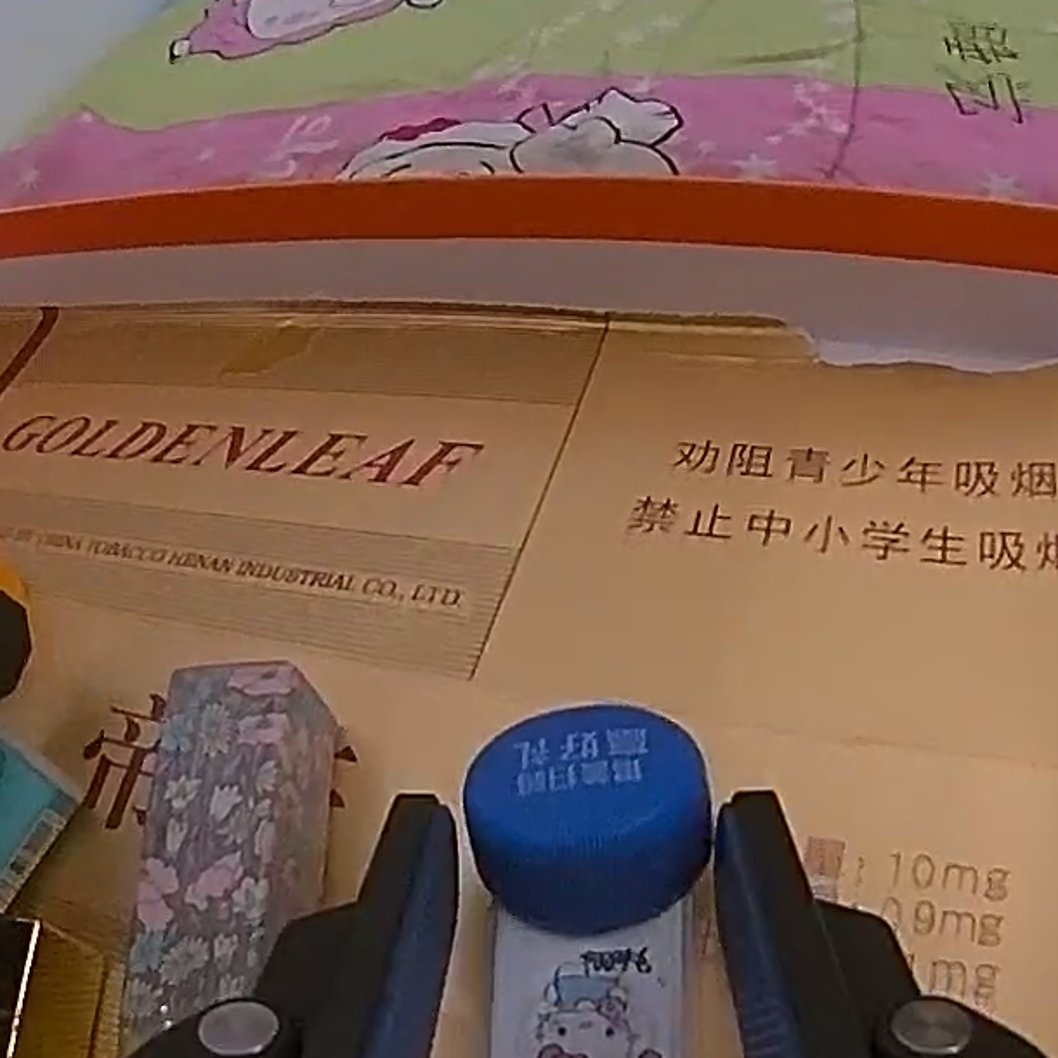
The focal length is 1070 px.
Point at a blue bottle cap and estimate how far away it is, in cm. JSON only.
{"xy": [587, 814], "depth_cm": 11.9}
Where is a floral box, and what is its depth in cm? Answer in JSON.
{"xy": [235, 814], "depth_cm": 12.7}
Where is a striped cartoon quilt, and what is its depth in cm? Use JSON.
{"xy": [868, 30], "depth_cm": 28.3}
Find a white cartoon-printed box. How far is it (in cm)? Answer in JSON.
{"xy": [587, 1044], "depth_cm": 11.2}
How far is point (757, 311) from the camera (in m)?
0.196
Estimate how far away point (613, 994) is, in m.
0.115
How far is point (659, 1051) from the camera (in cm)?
11.0
